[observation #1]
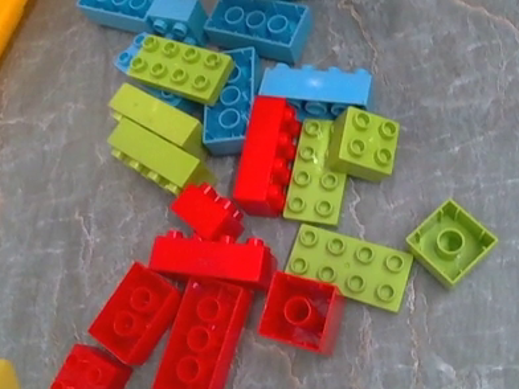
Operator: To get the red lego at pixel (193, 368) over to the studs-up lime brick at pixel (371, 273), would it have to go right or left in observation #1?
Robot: Right
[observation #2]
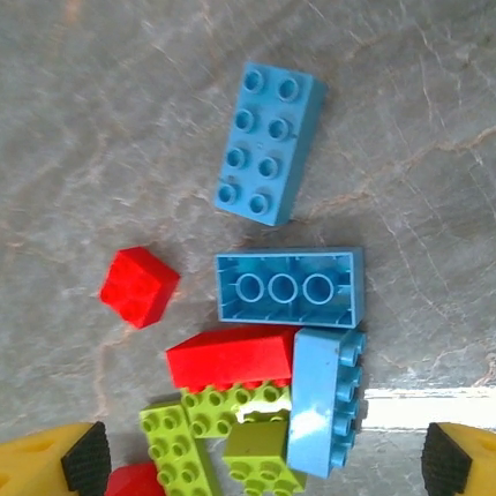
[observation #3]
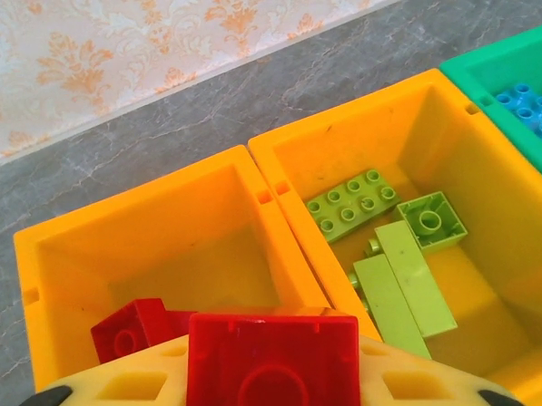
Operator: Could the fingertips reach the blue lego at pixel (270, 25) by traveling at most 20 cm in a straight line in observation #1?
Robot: No
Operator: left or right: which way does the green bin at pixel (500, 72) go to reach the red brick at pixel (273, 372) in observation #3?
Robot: Left
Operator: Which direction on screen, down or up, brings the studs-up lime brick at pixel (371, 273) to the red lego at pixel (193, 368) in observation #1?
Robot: Down
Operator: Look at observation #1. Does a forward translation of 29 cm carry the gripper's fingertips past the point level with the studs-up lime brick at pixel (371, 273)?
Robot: Yes
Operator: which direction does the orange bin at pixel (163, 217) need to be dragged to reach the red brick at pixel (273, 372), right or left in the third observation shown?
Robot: Right
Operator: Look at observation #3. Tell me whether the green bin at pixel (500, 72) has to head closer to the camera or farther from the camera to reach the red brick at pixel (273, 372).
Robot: Closer
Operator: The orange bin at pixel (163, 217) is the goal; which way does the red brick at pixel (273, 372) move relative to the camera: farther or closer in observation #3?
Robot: Farther
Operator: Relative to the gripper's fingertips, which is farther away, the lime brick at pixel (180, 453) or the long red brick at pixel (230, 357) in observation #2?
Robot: The lime brick
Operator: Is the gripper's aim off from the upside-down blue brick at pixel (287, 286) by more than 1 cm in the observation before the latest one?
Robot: Yes
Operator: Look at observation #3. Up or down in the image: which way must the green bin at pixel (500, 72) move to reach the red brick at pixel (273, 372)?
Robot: Down
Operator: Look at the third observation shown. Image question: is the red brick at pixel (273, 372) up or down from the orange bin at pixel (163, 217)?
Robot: Down
